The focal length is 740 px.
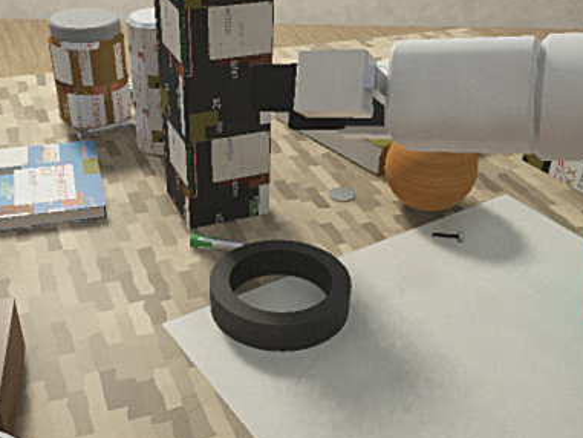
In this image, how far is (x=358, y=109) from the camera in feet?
1.049

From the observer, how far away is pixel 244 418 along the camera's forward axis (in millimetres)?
455

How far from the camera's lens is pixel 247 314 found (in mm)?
503

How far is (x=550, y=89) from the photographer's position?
30.3cm

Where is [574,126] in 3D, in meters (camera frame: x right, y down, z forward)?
(0.115, -0.037, 0.304)

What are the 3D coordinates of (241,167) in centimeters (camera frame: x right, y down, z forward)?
(-4.3, -4.3, 62.5)

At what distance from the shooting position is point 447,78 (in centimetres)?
31.6

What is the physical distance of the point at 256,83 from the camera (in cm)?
34.9

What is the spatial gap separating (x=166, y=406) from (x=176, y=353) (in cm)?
5.0

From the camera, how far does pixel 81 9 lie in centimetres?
78.1

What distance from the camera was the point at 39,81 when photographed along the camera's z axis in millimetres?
897

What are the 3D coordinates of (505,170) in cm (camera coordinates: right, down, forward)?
(21.5, -4.8, 74.8)

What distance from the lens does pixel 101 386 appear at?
47.4cm
